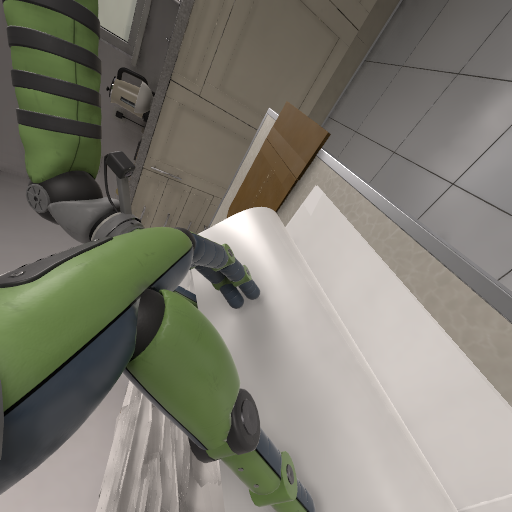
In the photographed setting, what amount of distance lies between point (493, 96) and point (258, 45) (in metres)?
0.964

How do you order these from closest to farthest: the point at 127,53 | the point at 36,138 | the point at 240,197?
the point at 36,138, the point at 240,197, the point at 127,53

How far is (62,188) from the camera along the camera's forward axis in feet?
0.968

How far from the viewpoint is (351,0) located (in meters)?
1.160

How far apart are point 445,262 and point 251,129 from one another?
4.703ft

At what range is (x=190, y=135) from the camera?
53.93 inches

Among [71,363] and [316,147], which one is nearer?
[71,363]

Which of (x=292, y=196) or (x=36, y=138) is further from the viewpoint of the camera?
(x=292, y=196)

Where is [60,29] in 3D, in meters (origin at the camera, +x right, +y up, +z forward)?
(-0.188, 0.218, 0.244)

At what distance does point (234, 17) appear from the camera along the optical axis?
1.105 m

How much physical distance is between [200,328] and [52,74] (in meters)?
0.324

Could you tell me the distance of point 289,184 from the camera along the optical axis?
373mm

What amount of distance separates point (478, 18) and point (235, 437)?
1473mm

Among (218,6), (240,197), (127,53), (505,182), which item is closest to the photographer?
(240,197)

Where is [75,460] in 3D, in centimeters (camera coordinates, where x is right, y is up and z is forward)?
(-64.1, -72.6, 90.2)

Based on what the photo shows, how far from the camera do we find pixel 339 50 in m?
1.274

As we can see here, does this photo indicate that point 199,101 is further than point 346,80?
No

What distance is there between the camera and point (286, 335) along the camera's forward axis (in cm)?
19.1

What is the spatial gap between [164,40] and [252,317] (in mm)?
1957

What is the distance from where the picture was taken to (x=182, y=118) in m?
1.310

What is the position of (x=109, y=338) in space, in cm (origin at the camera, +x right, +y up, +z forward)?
(-3.4, -1.9, 6.0)

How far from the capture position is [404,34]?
3.899 feet

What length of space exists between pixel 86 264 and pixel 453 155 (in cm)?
113.0
